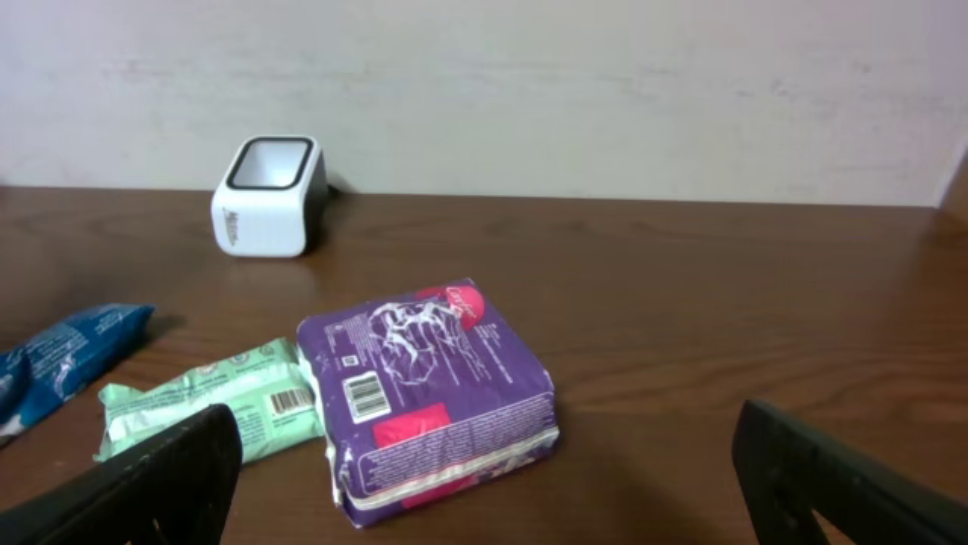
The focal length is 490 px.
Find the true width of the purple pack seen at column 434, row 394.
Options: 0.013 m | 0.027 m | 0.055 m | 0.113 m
0.113 m
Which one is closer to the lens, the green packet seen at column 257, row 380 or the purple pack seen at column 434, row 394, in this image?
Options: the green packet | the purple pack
the purple pack
